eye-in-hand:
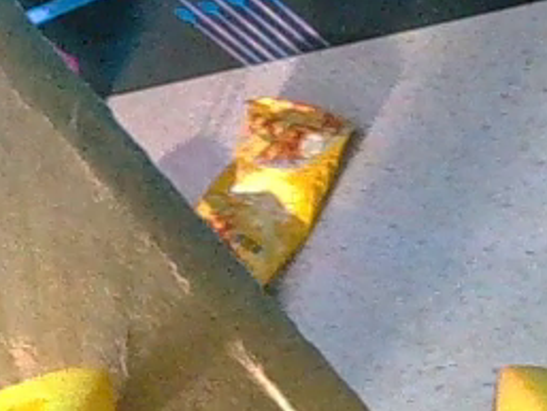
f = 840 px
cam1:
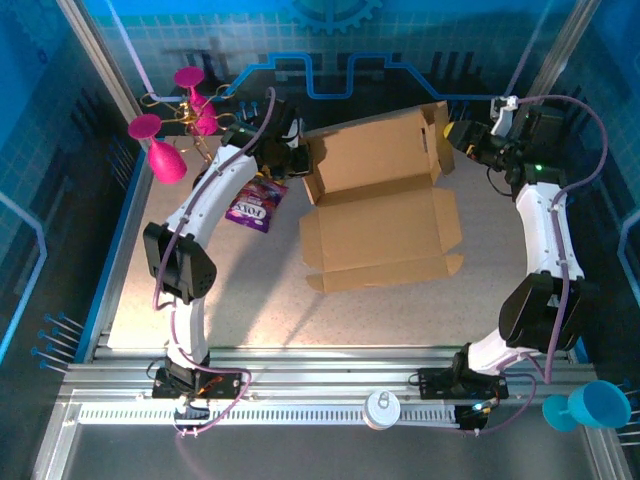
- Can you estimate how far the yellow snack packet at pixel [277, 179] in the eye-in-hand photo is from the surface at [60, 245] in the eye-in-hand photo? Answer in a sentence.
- distance from the surface at [60, 245] in the eye-in-hand photo to the yellow snack packet at pixel [277, 179] in the eye-in-hand photo is roughly 21.8 inches
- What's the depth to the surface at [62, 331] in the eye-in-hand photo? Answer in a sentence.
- By my estimate, the surface at [62, 331] in the eye-in-hand photo is 3.9 inches from the camera.
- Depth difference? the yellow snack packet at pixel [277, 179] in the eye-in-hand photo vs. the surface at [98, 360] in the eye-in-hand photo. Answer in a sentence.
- Relative to the camera, the yellow snack packet at pixel [277, 179] in the eye-in-hand photo is deeper than the surface at [98, 360] in the eye-in-hand photo by 21.6 inches.
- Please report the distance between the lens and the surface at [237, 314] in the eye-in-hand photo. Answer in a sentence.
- The distance between the lens and the surface at [237, 314] in the eye-in-hand photo is 3.6 inches.
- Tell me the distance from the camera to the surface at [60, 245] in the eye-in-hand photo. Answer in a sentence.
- The distance from the camera to the surface at [60, 245] in the eye-in-hand photo is 3.7 inches.
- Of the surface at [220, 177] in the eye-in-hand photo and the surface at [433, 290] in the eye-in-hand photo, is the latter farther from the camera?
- no
